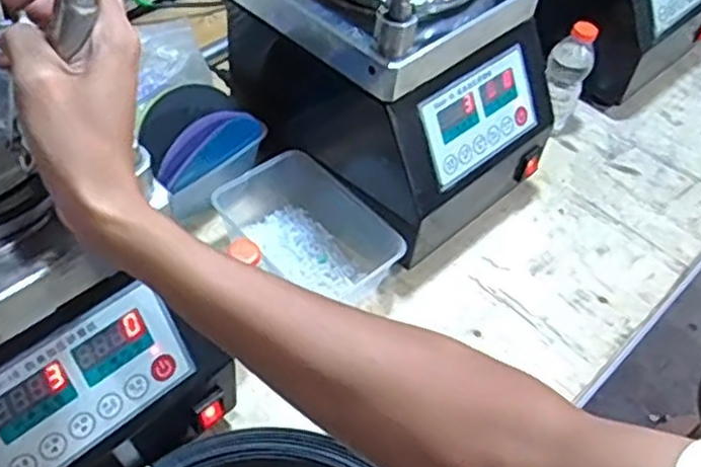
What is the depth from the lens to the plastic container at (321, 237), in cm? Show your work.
Edges: (237, 177), (374, 293)
Physical size parallel to the image plane ≈ 18.2 cm
Size in pixels = √((374 − 237)² + (293 − 177)²) = 180 px
Focal length ≈ 740 px
Depth = focal length × physical size ÷ size in pixels = 740 × 18.2 ÷ 180 = 74.8 cm
